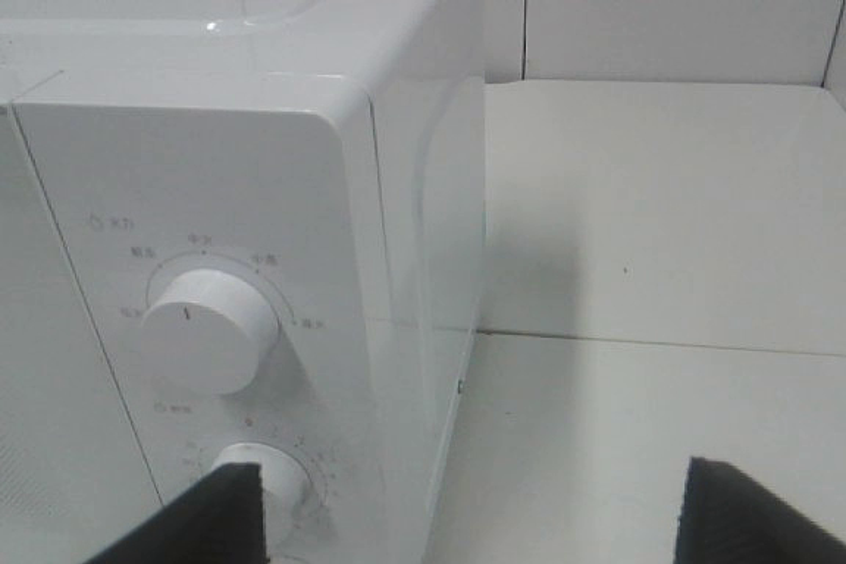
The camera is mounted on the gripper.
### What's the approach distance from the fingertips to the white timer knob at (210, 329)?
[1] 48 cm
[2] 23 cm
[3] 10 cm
3

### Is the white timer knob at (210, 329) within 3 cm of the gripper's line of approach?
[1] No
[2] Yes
1

